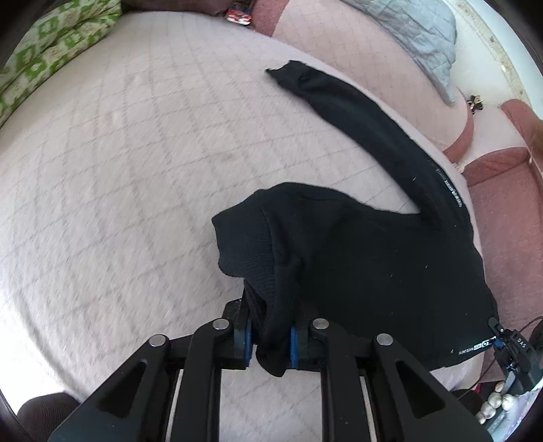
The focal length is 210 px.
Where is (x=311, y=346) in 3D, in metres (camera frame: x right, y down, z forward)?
(0.016, 0.043, 0.067)

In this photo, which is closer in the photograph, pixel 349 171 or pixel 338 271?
pixel 338 271

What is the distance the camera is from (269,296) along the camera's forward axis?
0.088 metres

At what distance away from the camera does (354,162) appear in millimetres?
241

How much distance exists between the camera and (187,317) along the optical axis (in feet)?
0.399

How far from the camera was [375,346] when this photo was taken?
60 mm

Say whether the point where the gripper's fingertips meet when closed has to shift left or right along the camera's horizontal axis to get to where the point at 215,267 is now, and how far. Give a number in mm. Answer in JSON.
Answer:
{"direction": "left", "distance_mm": 37}

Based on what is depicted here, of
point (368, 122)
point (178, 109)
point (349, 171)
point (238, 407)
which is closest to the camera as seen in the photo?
point (238, 407)

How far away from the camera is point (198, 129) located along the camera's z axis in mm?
175

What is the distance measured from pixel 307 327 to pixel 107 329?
5.04 inches

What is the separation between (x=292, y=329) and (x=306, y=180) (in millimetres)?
151

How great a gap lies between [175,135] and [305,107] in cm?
17.8

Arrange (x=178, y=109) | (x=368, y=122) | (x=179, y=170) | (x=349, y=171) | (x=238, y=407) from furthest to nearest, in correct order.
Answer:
(x=368, y=122) → (x=349, y=171) → (x=178, y=109) → (x=179, y=170) → (x=238, y=407)

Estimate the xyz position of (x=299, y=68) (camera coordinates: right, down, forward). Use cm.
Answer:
(4.9, -26.2, 26.6)

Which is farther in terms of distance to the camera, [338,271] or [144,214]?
[338,271]

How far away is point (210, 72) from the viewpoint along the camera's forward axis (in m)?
0.214

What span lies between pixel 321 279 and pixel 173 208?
130 millimetres

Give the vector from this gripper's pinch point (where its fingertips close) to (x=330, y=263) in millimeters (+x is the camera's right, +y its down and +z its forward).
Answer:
(54, -5, 46)

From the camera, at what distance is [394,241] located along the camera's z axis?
21.7 cm

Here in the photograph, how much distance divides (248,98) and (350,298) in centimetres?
24.5

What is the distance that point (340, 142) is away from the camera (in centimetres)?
24.7

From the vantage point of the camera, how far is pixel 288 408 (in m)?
0.119

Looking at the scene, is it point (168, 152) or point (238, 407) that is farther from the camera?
point (168, 152)

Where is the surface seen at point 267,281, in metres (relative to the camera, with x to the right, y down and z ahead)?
(-0.001, 0.024, 0.093)

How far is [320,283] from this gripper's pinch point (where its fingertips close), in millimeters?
56

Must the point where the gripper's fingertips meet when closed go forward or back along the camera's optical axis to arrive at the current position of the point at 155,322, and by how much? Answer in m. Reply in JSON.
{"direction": "back", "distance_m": 0.019}

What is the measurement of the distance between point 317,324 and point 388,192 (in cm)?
24.3
